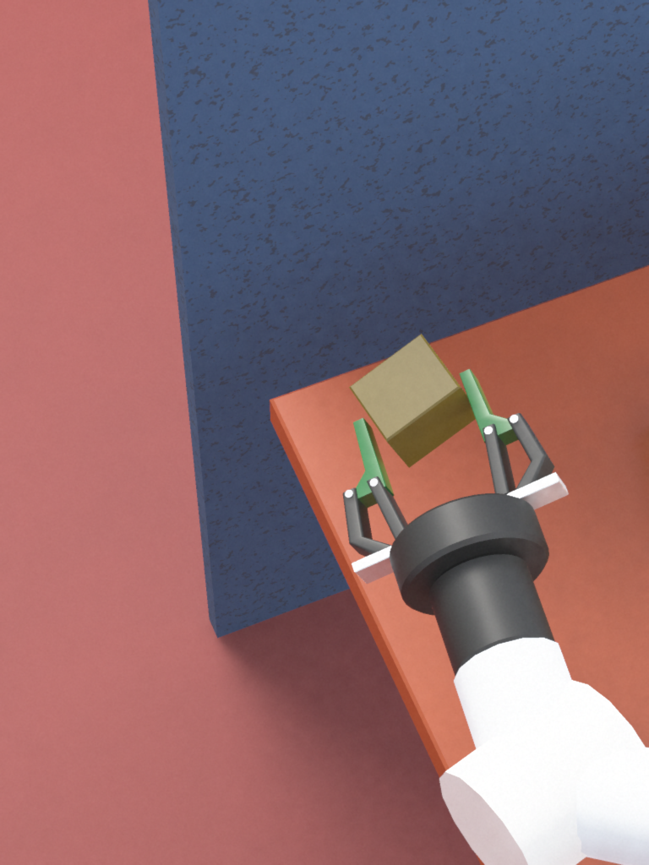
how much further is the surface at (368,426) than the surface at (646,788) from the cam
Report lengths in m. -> 0.18
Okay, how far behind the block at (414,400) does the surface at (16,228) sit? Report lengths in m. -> 1.05
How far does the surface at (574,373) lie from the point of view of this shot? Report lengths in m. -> 1.54
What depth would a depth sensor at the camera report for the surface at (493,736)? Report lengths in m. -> 1.18
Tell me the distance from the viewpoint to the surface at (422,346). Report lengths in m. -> 1.30
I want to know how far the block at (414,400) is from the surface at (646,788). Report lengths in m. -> 0.26
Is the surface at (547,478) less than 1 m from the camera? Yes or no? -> no
